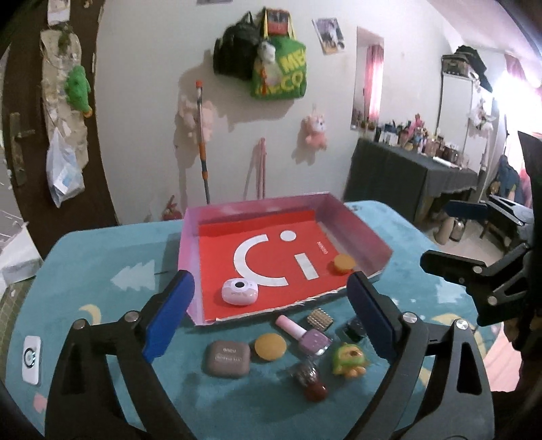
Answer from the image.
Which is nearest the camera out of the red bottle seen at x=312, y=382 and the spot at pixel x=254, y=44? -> That would be the red bottle seen at x=312, y=382.
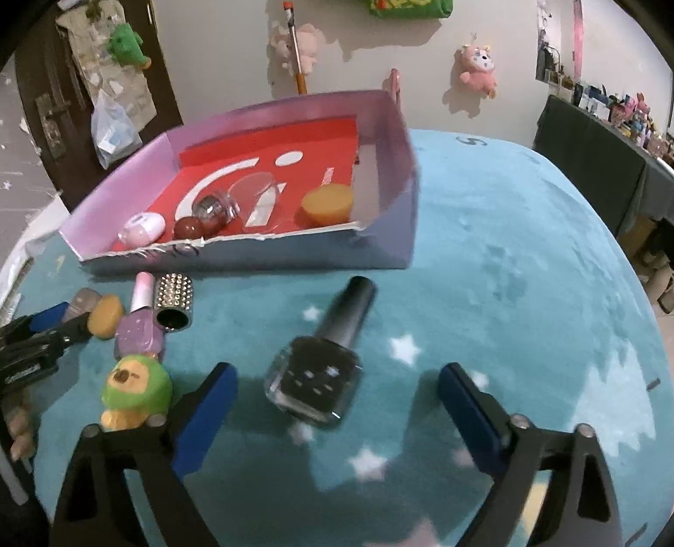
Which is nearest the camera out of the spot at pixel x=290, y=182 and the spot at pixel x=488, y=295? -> That would be the spot at pixel x=488, y=295.
